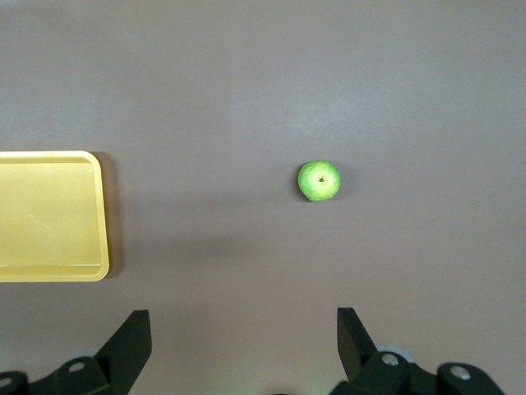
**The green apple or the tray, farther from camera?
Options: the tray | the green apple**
the tray

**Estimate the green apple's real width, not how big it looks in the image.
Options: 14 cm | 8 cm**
8 cm

